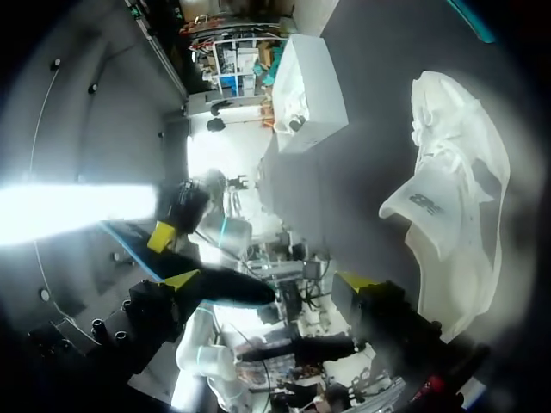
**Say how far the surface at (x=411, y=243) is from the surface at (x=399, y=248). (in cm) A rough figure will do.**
That's roughly 18 centimetres.

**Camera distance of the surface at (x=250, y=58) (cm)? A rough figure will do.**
Close to 260 centimetres.

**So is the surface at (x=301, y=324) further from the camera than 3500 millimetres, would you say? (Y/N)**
N

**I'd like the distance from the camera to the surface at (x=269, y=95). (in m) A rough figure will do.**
It's 3.08 metres away.

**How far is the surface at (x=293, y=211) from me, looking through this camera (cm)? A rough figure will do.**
Its depth is about 105 centimetres.

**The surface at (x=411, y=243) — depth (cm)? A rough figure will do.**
Depth: 12 centimetres.

